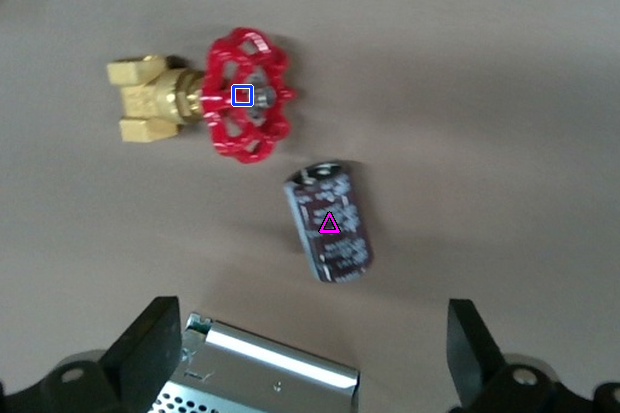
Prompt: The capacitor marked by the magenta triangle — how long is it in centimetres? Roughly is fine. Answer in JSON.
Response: {"value_cm": 5}

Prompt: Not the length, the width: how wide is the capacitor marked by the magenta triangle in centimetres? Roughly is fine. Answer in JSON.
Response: {"value_cm": 3}

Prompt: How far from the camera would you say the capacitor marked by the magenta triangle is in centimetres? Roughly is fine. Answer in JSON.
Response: {"value_cm": 20}

